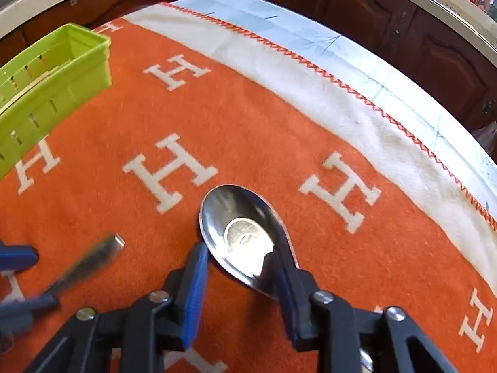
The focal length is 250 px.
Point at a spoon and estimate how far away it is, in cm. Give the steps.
Pixel: (242, 228)
Edge pixels: (226, 271), (270, 205)
Size in the image = sqrt((270 - 226)^2 + (271 - 205)^2) = 79 px
Actual size: about 4.3 cm
Depth = focal length * actual size / size in the image = 250 * 4.3 / 79 = 13.6 cm
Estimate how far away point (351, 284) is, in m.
0.124
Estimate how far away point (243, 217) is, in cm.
13.1
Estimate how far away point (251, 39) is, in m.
0.244
